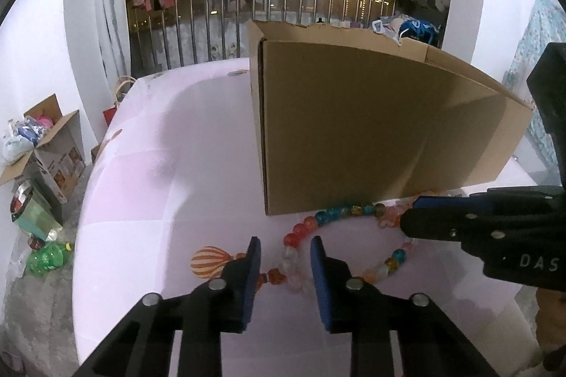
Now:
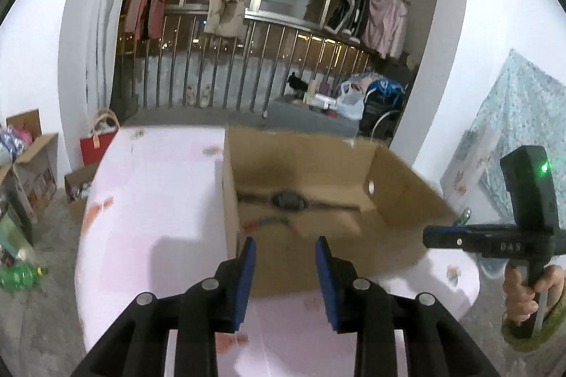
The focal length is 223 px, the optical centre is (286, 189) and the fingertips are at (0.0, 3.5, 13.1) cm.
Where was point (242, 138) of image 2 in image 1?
[270, 29]
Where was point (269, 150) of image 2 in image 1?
[304, 42]
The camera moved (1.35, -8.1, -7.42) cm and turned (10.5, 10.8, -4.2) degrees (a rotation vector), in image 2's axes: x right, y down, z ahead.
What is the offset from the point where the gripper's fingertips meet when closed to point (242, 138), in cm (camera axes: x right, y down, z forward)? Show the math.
Same point in image 1: (270, 29)
Lens distortion: too large to triangulate
Estimated depth ≈ 33.6 cm
Right of the camera ≈ -6.9 cm
Down from the camera ≈ -7.9 cm
Offset = (right, down, depth) - fingertips = (-6.9, -7.9, 33.6) - (0.0, 3.5, 13.1) = (-6.9, -11.4, 20.5) cm
If I closed now, would that point be between the fingertips? no
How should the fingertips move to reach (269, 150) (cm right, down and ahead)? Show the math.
Same point in image 1: (304, 42)
Lens distortion: too large to triangulate
Estimated depth ≈ 36.6 cm
Right of the camera = (x - centre x) · depth / focal length = (269 - 286) · 36.6 / 223 = -2.8 cm
Down from the camera = (y - centre y) · depth / focal length = (150 - 189) · 36.6 / 223 = -6.4 cm
Offset = (right, down, depth) - fingertips = (-2.8, -6.4, 36.6) - (0.0, 3.5, 13.1) = (-2.8, -9.9, 23.5) cm
If I closed now, would that point be between the fingertips? no
